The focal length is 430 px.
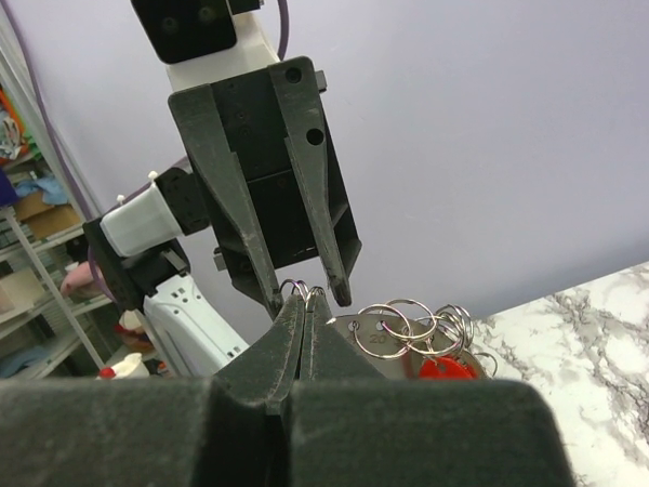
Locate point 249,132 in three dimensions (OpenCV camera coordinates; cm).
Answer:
(-3.8, -5.5, 21.4)

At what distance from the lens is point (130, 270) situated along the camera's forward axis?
513 mm

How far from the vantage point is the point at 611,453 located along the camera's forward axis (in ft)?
1.400

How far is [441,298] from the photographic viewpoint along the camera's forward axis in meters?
0.771

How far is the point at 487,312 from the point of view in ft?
2.549

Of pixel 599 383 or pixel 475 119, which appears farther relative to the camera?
pixel 475 119

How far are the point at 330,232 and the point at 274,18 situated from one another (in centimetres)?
56.7

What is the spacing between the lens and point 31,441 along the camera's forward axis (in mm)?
31

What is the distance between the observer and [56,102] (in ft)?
2.215

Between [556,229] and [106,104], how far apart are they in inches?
30.55

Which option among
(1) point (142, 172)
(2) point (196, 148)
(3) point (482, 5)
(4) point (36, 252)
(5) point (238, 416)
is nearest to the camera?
(5) point (238, 416)

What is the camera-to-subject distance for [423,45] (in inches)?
25.63

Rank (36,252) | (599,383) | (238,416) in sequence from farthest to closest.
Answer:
(36,252) → (599,383) → (238,416)

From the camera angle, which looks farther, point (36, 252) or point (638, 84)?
point (36, 252)

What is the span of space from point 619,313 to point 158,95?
2.532ft

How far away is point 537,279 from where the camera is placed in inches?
29.79

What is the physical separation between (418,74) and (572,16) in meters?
0.242

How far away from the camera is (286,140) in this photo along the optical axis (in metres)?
0.198

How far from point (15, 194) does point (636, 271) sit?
249.8 cm

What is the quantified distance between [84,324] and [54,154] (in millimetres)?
2090

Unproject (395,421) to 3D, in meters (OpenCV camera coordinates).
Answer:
(0.005, 0.013, 0.032)

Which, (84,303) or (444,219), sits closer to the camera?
(444,219)

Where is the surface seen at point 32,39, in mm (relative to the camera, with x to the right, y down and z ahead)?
(-446, -312, 648)
